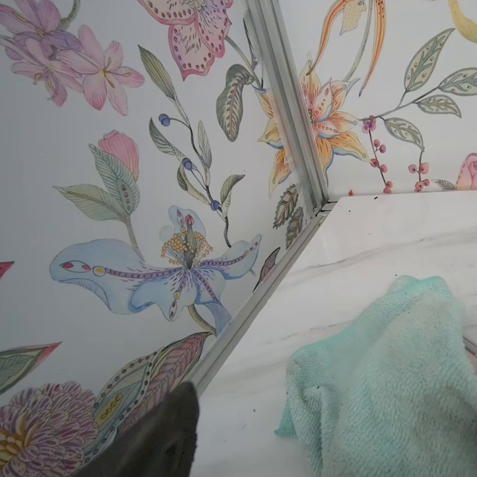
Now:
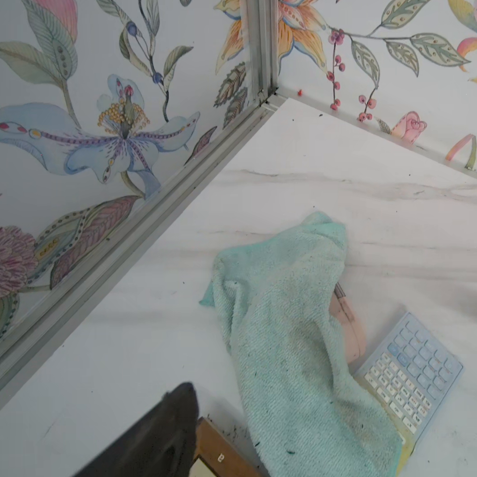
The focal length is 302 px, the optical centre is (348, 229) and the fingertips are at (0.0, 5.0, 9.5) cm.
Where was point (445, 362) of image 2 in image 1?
out of view
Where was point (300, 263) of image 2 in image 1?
[397, 320]
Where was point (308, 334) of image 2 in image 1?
[448, 418]
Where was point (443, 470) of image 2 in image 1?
out of view
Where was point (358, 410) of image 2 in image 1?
out of view
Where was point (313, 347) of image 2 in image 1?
[466, 446]
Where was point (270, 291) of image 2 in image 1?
[365, 370]
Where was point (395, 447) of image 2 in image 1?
out of view
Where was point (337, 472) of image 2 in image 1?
out of view
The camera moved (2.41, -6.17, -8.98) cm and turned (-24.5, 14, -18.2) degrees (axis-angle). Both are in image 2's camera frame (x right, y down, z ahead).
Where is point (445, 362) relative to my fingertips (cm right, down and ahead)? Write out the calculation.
In image 1: out of view, so can't triangulate
Depth ~ 31.2 cm
Right of the camera ~ 10.1 cm
Down from the camera ~ 12.9 cm
Offset = (right, down, depth) - fingertips = (10.1, 12.9, 31.2) - (0.0, 5.0, 9.5) = (10.1, 7.9, 21.7) cm
Between the fingers? no
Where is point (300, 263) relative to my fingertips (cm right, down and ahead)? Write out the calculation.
In image 1: (397, 320)
Lens distortion: small
Without the rotation = (397, 320) rotated by (24.5, -14, 18.2) degrees = (313, 188)
Disparity in y = 188 - 263 = -75 px
Pixels from centre = 188 - 229 = -41 px
Depth = (focal length * move down - pixels from centre * move ahead) / disparity = (302 * (-6.17) - (-41) * (-8.98)) / (-75) = (-1863.34 - 368.18) / (-75) = -2231.52 / (-75) = 29.8 cm
Right of the camera ~ -4.8 cm
Down from the camera ~ 3.2 cm
Offset = (right, down, depth) - fingertips = (-4.8, 3.2, 29.8) - (0.0, 5.0, 9.5) = (-4.8, -1.8, 20.3) cm
Between the fingers? no
